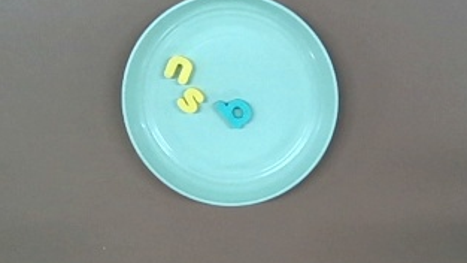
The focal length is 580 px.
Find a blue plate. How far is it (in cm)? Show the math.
Position in the image: (252, 53)
Edges: (123, 98), (337, 98)
Apparent size = 337 − 123 = 214 px
Actual size ≈ 19.8 cm
Depth = focal length × actual size ÷ apparent size = 580 × 19.8 ÷ 214 = 53.7 cm
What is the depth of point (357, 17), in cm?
53.8
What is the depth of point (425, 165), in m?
0.566
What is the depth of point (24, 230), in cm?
58.6
